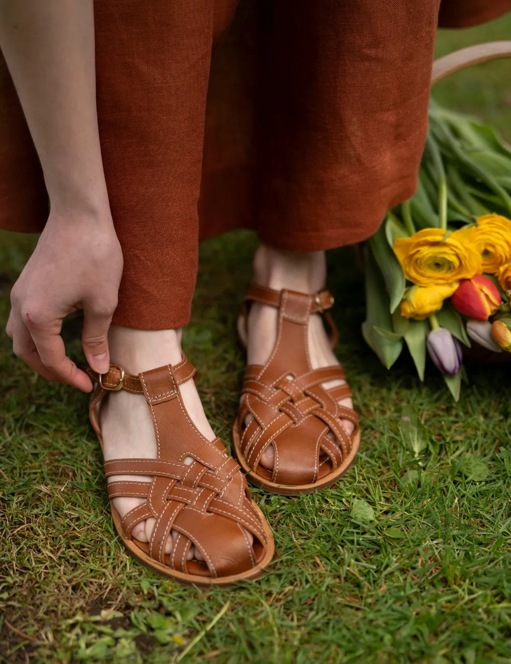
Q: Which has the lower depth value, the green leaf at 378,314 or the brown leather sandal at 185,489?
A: brown leather sandal
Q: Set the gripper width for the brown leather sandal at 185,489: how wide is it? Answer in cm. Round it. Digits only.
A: 9
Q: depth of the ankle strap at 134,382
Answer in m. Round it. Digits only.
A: 0.67
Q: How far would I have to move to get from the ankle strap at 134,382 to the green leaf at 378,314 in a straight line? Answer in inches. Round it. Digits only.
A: 9
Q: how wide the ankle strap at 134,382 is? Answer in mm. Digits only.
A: 13
